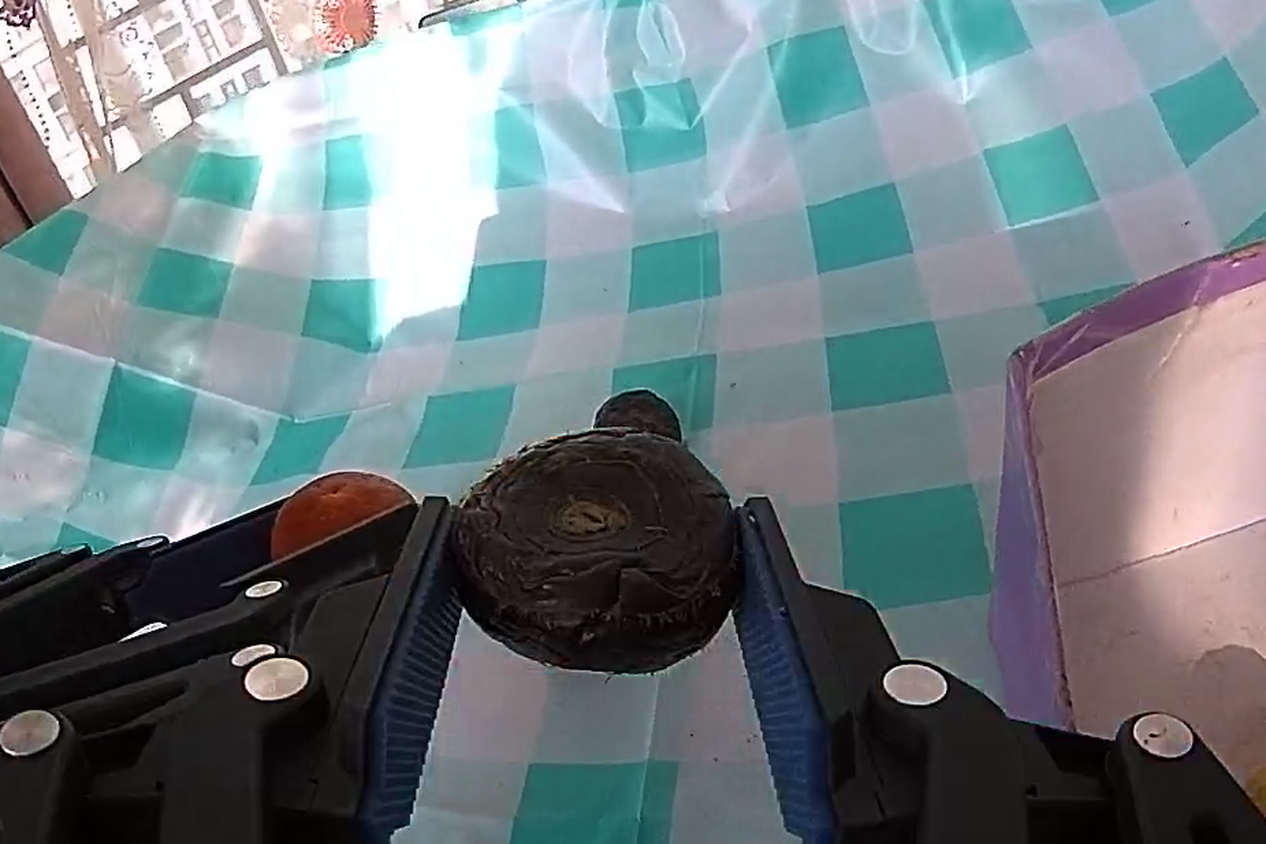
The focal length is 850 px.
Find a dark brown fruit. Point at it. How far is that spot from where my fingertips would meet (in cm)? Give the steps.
Where the fingertips would meet: pixel (603, 547), depth ≈ 12.9 cm
Dark brown fruit: pixel (594, 546), depth ≈ 10.5 cm
Ahead = object depth − fingertip depth = 10.5 − 12.9 = -2.4 cm
Right of the fingertips ≈ -0.1 cm
Down from the fingertips ≈ -0.7 cm
Distance = √(ahead² + right² + down²) = √((-2.4)² + (-0.1)² + (-0.7)²) = 2.5 cm
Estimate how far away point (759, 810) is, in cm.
23.2
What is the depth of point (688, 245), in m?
0.522
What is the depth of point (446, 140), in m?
0.583
